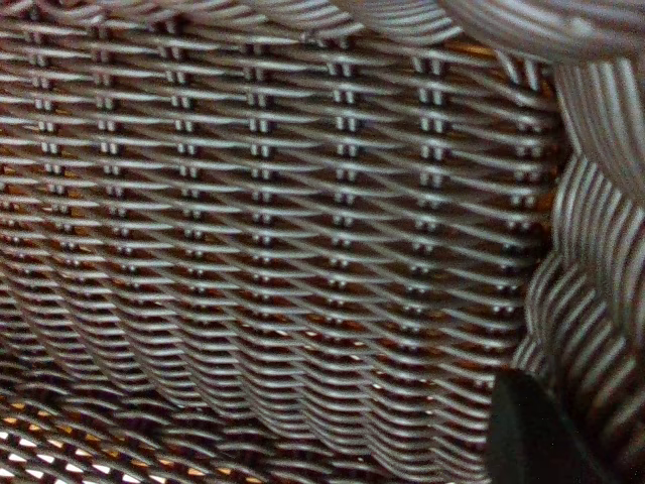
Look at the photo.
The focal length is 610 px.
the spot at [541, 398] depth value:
4 in.
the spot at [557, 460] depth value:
4 in.
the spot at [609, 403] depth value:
4 in.
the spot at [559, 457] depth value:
4 in.
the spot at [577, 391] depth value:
5 in.
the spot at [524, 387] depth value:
4 in.
